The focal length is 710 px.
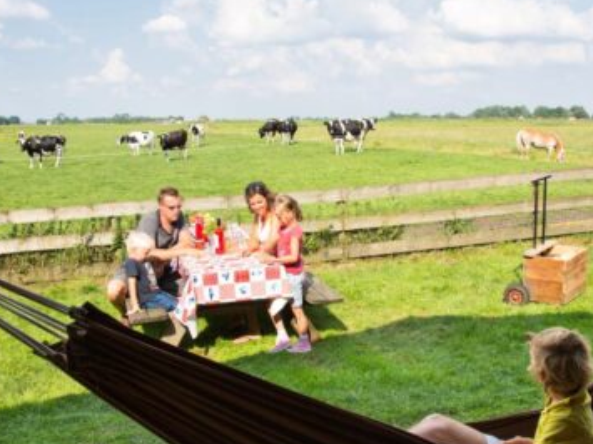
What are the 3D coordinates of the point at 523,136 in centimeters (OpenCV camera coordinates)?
(931, -352, 2879)

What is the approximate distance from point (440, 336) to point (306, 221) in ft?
8.99

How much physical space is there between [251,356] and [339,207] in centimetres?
704

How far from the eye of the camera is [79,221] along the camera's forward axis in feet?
30.5

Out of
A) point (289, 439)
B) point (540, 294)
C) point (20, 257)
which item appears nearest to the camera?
point (289, 439)

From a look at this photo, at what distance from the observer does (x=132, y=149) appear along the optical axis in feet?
112

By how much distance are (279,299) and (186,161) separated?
22247 millimetres

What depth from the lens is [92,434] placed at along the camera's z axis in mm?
4076

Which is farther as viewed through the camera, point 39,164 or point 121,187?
point 39,164

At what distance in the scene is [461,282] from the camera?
732 cm

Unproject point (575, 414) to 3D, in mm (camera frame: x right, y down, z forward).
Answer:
(835, 577, 2089)

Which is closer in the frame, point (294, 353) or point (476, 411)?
point (476, 411)

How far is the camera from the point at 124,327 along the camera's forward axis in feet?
7.32

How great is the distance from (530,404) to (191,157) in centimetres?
2577

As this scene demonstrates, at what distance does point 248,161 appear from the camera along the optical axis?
26271 mm

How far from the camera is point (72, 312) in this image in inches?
87.5

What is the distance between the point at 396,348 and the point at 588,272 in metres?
3.10

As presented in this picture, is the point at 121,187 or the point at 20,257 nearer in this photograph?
the point at 20,257

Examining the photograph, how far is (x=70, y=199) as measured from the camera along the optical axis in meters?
16.1

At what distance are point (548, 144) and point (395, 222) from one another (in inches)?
858

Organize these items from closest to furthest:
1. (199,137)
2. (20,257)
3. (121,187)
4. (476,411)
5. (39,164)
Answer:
(476,411) → (20,257) → (121,187) → (39,164) → (199,137)

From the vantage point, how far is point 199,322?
626cm

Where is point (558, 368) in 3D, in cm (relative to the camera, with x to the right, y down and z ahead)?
(78, 43, 207)
